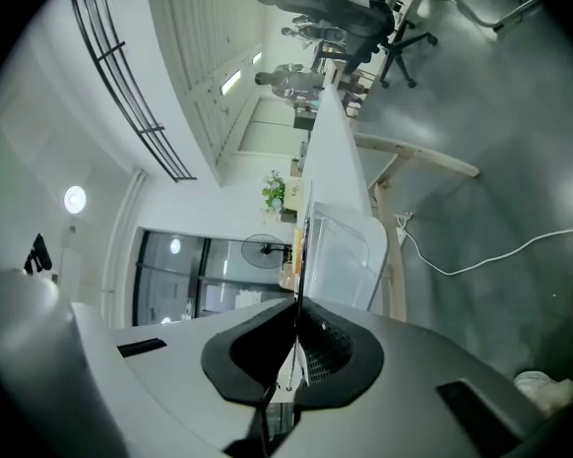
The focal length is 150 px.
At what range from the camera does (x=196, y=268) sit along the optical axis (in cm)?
293.5

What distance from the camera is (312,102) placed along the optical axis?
1499 mm

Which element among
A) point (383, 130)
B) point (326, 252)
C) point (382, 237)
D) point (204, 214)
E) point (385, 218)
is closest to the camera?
point (382, 237)

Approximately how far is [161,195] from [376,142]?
4464mm

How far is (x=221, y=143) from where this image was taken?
3.384 metres

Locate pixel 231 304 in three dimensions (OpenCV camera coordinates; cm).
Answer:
(-114.0, 155.6, 281.4)

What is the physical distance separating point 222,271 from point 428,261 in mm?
3298

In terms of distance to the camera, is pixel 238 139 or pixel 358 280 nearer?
pixel 358 280

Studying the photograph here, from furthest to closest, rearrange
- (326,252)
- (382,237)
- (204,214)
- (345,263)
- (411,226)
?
(204,214), (411,226), (326,252), (345,263), (382,237)

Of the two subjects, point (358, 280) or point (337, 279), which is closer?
point (358, 280)

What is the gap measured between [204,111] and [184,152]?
3.087 ft

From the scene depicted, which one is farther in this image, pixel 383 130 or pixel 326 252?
pixel 383 130

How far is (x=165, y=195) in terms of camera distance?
3.164 metres

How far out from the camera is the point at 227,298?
2.841 m

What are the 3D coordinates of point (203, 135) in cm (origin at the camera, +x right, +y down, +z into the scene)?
(-148.3, -162.4, 219.4)

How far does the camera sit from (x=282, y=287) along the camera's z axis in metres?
2.652

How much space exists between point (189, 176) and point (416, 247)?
4198 mm

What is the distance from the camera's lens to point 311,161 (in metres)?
0.448

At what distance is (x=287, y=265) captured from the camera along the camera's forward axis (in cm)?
269.2

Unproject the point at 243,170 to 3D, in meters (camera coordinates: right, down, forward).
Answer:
(-1.067, -1.424, 3.479)

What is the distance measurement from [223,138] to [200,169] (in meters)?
1.480

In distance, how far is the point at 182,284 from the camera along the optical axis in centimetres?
286.1

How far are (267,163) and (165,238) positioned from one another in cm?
315.7
